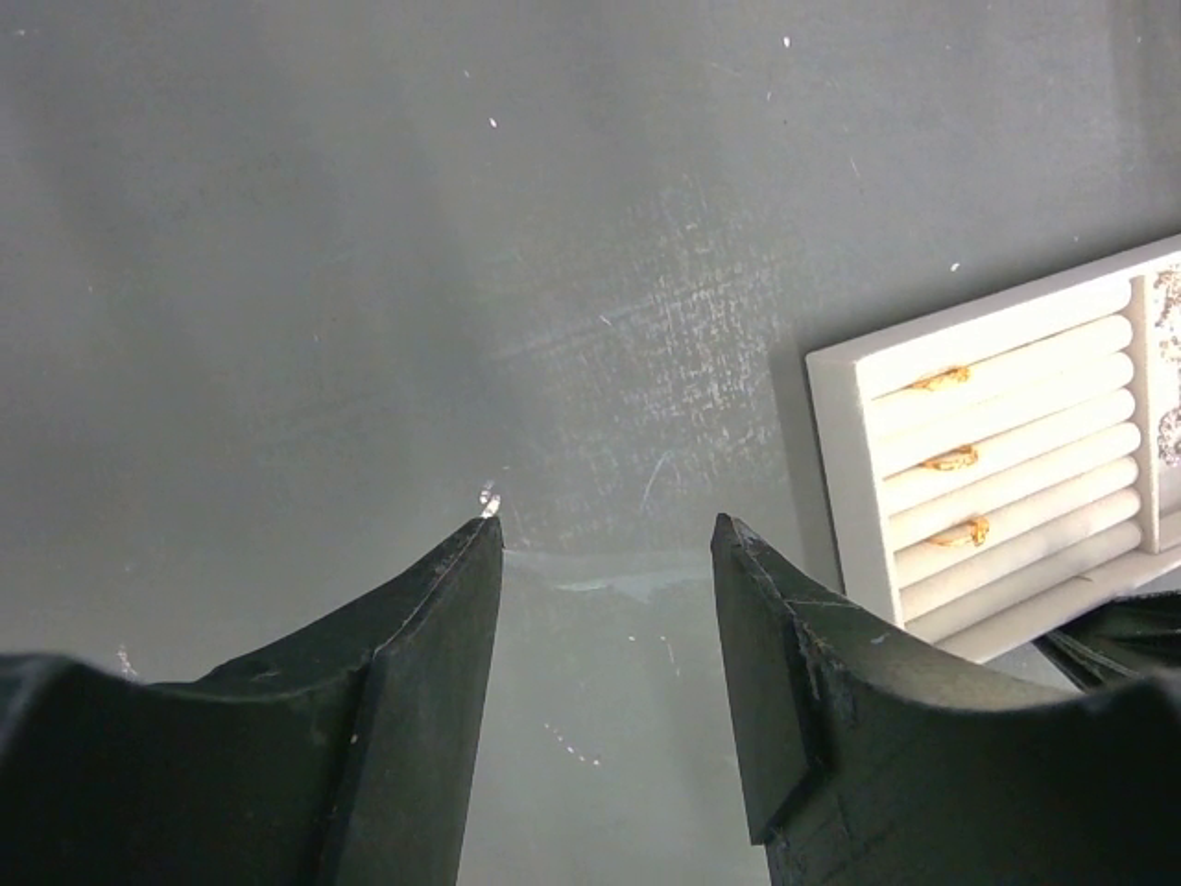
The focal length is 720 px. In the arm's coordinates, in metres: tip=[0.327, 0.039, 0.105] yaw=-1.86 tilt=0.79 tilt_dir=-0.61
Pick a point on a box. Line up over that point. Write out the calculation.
Box: at (999, 429)
Spot straight below the gripper: (523, 469)
Gap right in the image ~ 0.187 m
Gap up in the image ~ 0.008 m
Image right, in the arm's axes = (cos(yaw), sin(yaw)) = (cos(-1.86), sin(-1.86)) = (-0.285, -0.958)
Image up, in the arm's axes = (-sin(yaw), cos(yaw)) = (0.958, -0.285)
Move = gap right * image right + gap up * image up = 0.187 * (-0.285, -0.958) + 0.008 * (0.958, -0.285) = (-0.046, -0.181) m
Goal = tip + move = (0.327, 0.039) + (-0.046, -0.181) = (0.281, -0.142) m
Length of the move = sqrt((-0.046)**2 + (-0.181)**2) = 0.187 m
Lined up already (within 0.02 m)? 0.187 >= 0.02, so no
